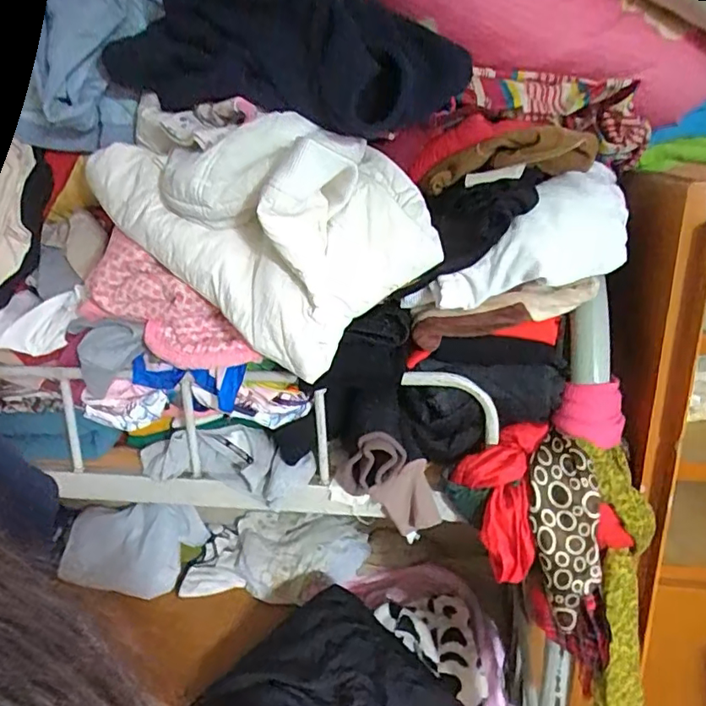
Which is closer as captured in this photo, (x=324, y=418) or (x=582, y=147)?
(x=582, y=147)

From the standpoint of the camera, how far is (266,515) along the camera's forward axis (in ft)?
6.273

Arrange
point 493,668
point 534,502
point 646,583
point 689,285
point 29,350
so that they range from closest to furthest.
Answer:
point 689,285 → point 534,502 → point 646,583 → point 29,350 → point 493,668

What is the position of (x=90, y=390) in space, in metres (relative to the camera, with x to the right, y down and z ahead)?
(-0.415, 0.059, 0.871)

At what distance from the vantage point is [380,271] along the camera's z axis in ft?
2.327

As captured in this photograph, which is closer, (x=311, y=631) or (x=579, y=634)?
(x=579, y=634)

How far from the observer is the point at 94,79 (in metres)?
0.777

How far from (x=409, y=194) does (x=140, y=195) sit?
15.05 inches

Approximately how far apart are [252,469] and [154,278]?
31.7 cm

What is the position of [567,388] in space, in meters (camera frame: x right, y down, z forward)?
(0.278, 0.045, 0.713)

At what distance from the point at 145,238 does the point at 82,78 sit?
0.245m

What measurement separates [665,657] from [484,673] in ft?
1.363

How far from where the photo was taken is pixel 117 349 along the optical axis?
2.736ft

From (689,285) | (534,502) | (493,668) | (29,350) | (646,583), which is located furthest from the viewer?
(493,668)

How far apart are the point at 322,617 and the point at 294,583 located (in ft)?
1.004

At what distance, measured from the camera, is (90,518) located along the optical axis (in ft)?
6.342

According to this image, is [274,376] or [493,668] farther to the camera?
[493,668]

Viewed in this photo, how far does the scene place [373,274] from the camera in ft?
2.317

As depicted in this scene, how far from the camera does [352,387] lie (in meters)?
0.746

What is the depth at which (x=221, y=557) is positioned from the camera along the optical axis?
75.00 inches

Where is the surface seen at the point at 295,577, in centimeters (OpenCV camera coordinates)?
(-18.2, 70.6, 173.4)

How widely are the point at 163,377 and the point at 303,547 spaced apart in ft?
3.646

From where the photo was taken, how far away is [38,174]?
0.952 meters
